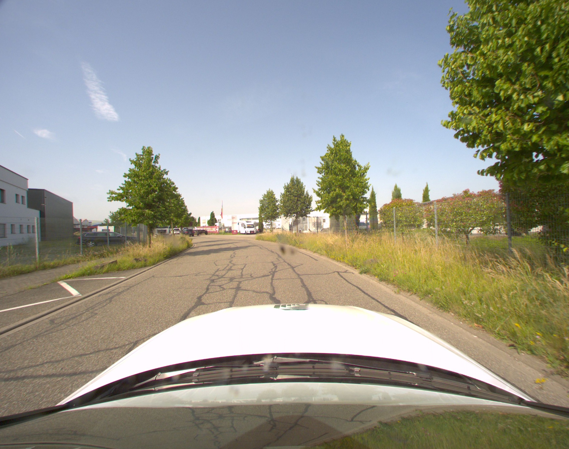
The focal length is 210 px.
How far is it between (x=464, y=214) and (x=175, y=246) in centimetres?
1388

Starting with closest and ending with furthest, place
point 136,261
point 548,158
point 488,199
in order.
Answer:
point 548,158 → point 488,199 → point 136,261

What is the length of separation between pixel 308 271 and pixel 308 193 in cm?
1255

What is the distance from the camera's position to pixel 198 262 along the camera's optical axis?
370 inches

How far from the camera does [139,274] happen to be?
7459 millimetres

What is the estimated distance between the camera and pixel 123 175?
10.8 m

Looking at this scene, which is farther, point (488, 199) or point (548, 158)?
point (488, 199)

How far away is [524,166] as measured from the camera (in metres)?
2.72

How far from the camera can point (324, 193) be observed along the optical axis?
10.4m

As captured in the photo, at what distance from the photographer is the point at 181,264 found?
8868 mm

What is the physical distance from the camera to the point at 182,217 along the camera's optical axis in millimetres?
17244

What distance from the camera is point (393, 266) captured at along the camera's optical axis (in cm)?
562

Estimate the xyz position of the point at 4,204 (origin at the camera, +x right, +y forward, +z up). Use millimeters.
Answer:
(-32393, 24281, 2147)

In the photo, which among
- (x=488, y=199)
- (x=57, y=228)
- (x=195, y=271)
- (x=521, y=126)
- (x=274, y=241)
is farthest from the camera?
(x=274, y=241)

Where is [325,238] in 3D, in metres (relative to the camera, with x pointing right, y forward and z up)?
(2.11, 12.28, -0.87)

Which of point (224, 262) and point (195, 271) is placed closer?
point (195, 271)

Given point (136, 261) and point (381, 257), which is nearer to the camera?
point (381, 257)

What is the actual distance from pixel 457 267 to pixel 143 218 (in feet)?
41.2

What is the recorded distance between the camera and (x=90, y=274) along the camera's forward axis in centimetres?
730

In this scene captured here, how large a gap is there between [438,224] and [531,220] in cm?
318

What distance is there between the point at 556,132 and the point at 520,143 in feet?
0.92

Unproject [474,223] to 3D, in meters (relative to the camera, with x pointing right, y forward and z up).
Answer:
(6.65, 7.62, -0.01)

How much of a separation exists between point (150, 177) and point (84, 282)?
6147 millimetres
